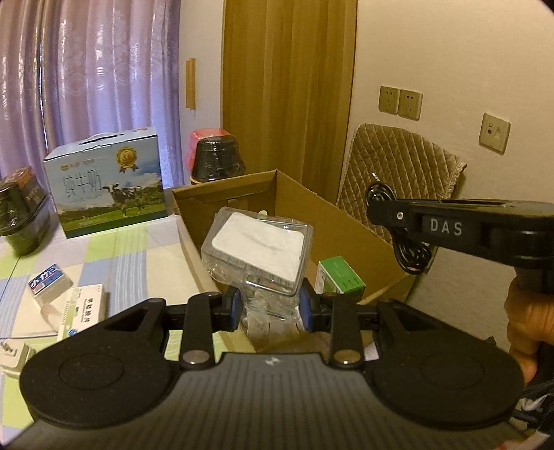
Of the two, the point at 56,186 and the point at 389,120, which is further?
the point at 389,120

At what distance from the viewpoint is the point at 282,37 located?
65.8 centimetres

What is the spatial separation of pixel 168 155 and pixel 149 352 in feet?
5.044

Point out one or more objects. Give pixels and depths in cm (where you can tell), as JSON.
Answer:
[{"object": "green carton", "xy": [341, 277], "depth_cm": 27.6}, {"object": "cardboard box", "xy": [346, 222], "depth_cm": 36.9}, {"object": "clear plastic pack", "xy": [256, 253]}]

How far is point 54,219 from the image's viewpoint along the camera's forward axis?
1.781 ft

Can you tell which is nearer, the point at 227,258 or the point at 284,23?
the point at 227,258

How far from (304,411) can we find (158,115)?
5.029 ft

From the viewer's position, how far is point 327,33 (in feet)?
2.330

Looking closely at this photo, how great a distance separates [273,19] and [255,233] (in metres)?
0.765

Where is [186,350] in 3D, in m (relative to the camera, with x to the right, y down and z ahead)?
(-0.024, 0.036, 0.063)

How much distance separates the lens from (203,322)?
0.264 ft

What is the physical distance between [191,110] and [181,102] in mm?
272

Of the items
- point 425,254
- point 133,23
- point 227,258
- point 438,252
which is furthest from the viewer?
point 133,23

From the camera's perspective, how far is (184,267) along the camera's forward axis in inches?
17.70

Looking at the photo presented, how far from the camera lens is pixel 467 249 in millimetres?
90

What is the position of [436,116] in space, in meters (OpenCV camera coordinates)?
(0.488, -0.308, 0.611)

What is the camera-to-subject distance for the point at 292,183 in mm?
475

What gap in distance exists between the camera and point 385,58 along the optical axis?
695 millimetres
